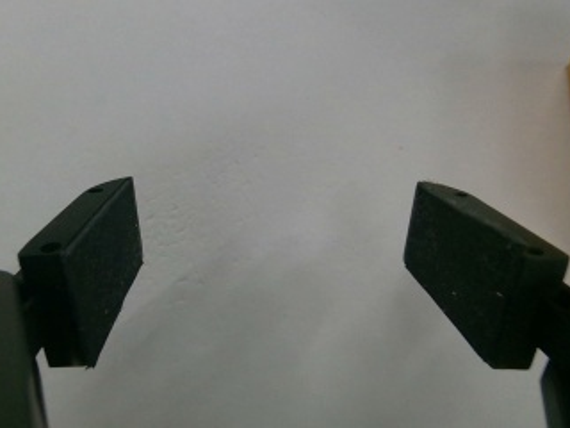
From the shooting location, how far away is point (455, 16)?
197 mm

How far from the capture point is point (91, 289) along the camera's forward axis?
2.98 inches

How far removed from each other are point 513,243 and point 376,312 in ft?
0.181

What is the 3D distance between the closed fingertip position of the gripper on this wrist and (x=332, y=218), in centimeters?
3.8

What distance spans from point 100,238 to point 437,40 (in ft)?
0.582

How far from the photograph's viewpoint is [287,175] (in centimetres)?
14.6

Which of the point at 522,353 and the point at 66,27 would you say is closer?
the point at 522,353

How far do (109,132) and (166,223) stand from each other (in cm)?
5.1

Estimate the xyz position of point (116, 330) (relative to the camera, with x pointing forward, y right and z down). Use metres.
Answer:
(0.114, -0.052, 0.036)

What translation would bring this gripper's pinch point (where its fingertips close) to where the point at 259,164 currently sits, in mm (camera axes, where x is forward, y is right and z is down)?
(40, -4, -14)

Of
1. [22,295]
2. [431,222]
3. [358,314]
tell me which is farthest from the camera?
[358,314]

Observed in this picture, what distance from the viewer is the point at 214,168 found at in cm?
14.6

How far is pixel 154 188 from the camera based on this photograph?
0.140 metres

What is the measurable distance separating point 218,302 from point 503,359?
0.076 m

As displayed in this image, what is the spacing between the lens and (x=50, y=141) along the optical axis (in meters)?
0.148

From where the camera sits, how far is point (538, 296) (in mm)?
77

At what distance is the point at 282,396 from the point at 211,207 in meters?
0.066

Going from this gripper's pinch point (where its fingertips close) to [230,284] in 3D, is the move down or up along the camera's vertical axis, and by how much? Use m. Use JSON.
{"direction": "down", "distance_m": 0.027}

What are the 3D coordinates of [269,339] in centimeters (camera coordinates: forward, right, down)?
(11.7, -0.5, 3.8)

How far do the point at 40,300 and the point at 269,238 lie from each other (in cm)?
7.7

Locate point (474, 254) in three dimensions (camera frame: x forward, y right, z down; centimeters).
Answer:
(8.5, 4.0, 0.8)

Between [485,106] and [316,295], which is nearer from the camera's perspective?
[316,295]

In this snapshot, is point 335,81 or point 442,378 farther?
point 335,81

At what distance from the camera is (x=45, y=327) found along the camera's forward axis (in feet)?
0.230

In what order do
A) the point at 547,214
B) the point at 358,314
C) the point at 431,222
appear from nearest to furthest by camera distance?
the point at 431,222 < the point at 358,314 < the point at 547,214

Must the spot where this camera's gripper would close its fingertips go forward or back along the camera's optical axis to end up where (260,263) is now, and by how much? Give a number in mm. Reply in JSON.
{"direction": "forward", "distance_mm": 21}

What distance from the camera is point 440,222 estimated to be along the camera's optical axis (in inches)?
3.75
